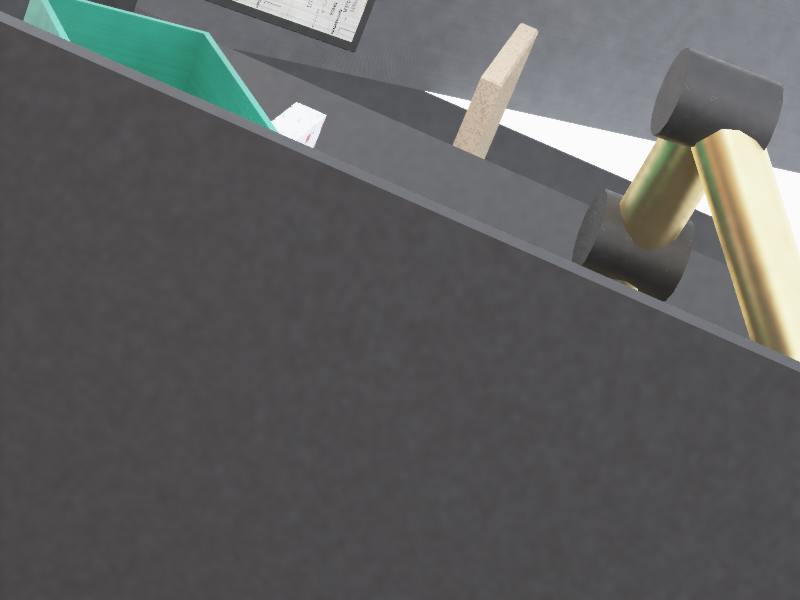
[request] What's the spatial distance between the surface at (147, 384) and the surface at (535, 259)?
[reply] About 0.9 ft, straight-line.
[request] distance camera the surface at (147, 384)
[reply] It's about 4.4 ft away.
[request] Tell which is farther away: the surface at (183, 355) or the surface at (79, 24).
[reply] The surface at (79, 24) is further.
